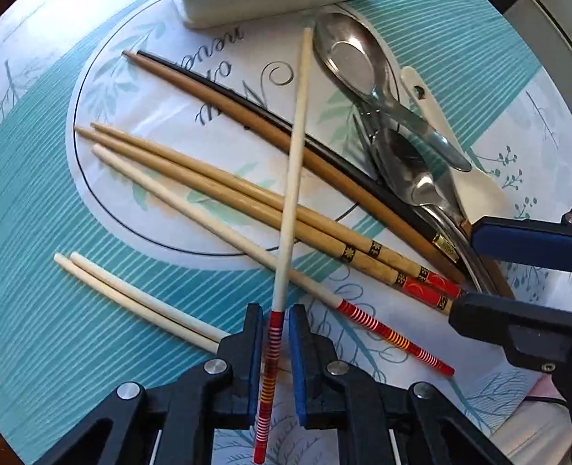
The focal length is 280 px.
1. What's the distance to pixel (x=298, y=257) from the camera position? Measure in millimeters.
It's about 133 millimeters away.
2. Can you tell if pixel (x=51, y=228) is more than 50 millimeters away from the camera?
yes
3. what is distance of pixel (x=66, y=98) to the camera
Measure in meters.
0.126 meters from the camera.
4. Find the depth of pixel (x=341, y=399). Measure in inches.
Somewhere near 2.7 inches.
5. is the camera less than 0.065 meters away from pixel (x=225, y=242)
no
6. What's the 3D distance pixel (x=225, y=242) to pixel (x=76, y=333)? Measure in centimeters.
10.5 centimeters
